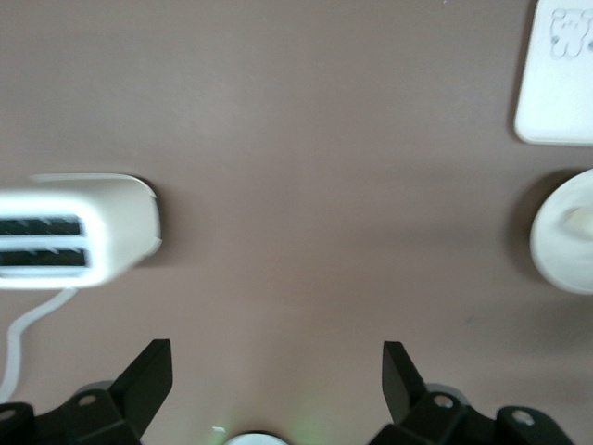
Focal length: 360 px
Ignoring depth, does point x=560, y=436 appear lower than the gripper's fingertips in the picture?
Yes.

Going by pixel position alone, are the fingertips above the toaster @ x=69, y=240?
No.

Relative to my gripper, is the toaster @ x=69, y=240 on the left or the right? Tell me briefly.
Left, as far as I can tell.

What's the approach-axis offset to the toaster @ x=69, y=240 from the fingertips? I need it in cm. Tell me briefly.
Roughly 29.2cm.

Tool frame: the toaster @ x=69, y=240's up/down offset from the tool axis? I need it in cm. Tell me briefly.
Jog 1.9cm up.

